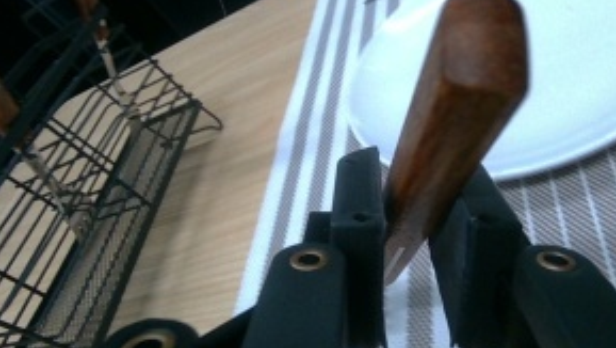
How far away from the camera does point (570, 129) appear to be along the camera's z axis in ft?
0.645

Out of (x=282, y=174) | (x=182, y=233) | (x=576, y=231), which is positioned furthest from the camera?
(x=182, y=233)

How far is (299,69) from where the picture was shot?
1.304ft

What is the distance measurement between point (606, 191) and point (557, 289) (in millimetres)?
147

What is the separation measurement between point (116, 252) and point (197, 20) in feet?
4.500

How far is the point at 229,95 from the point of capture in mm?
448

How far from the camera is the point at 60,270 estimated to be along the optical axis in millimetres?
401

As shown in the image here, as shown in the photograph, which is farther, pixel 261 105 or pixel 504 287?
pixel 261 105

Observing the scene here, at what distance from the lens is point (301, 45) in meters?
0.426

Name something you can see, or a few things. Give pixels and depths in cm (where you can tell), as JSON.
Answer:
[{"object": "white plate", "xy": [591, 30], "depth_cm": 23.1}, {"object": "brown handle", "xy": [457, 95]}]

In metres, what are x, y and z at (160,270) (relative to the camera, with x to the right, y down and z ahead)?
(-0.099, 0.065, 0.330)

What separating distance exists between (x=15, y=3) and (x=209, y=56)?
115.5cm

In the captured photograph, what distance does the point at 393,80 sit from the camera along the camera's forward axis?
0.976ft

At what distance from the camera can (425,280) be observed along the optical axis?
204mm

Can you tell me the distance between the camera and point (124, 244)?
37.2cm

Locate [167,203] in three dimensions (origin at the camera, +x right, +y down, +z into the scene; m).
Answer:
(-0.110, 0.023, 0.382)

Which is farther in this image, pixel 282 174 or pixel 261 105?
pixel 261 105

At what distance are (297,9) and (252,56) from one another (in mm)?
71
